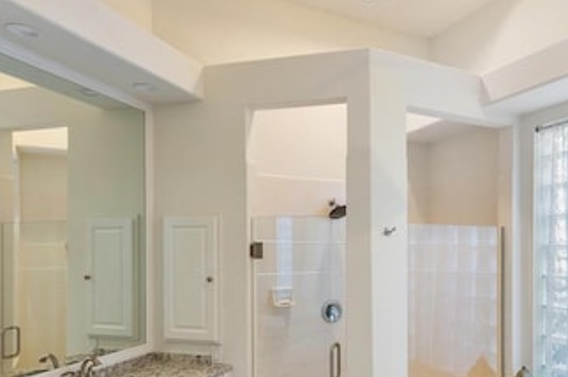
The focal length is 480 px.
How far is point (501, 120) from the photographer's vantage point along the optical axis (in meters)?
2.96

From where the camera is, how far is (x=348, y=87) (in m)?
2.72

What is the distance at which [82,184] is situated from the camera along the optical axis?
9.36 ft

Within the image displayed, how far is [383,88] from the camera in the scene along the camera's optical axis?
8.80ft

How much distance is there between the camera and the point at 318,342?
3.10 m

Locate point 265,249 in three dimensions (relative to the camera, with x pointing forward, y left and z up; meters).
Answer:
(3.00, 0.10, -0.39)

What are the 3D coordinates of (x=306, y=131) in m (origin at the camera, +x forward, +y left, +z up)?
(3.77, -0.19, 0.42)

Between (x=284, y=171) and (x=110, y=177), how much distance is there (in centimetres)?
119

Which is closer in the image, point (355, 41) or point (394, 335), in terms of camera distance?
point (394, 335)

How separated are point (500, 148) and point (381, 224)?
116 centimetres

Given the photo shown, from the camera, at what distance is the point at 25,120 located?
2.59 metres

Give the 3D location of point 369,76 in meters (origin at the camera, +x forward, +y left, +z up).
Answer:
(2.66, -0.48, 0.59)

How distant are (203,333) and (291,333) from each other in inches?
22.6

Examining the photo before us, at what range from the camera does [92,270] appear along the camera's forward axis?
2.82 meters

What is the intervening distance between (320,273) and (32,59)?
1.90 metres

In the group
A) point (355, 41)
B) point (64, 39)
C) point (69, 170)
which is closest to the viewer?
point (64, 39)

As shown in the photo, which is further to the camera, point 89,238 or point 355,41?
point 355,41

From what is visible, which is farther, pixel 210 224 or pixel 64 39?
pixel 210 224

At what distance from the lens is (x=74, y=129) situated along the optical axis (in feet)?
9.48

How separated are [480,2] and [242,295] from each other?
259 cm

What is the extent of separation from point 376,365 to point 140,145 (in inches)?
75.7

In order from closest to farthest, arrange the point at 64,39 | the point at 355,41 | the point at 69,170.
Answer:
the point at 64,39 → the point at 69,170 → the point at 355,41

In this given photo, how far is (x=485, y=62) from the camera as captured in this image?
337 cm
